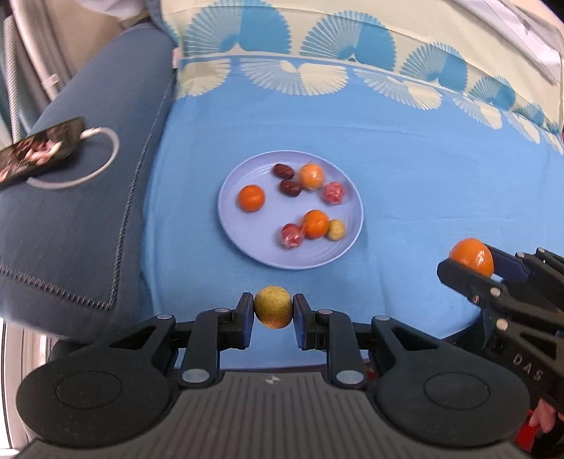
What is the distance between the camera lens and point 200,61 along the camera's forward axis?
0.519 m

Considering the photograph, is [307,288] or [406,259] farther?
[406,259]

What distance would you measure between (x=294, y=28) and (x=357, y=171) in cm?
41.1

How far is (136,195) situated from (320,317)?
1.065 ft

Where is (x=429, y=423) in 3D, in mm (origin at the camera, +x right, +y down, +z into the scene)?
(33, 40, 38)

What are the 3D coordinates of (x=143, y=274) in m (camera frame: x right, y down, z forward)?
(-0.161, 0.048, 0.291)

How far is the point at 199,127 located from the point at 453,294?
0.514m

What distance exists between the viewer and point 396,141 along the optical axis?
0.460 meters

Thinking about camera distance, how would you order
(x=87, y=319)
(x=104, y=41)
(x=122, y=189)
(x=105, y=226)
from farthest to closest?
1. (x=104, y=41)
2. (x=122, y=189)
3. (x=105, y=226)
4. (x=87, y=319)

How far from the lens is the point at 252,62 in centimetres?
54.8

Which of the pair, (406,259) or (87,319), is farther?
(406,259)

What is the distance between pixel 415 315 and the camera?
298 mm

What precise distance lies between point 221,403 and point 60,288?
0.222 meters

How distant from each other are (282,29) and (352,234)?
20.71 inches

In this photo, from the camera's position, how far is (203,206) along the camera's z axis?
361 mm

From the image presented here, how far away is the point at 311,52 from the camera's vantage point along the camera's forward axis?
0.544 metres

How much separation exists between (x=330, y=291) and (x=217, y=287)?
0.449ft

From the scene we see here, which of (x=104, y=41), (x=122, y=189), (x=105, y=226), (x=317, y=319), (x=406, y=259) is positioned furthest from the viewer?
(x=104, y=41)

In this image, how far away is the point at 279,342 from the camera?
0.281m

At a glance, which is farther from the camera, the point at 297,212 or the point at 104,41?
the point at 104,41

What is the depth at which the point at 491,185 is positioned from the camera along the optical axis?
0.425 metres

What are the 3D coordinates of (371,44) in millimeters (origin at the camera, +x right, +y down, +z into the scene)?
(255, -503, 521)

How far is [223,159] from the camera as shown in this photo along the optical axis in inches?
16.19
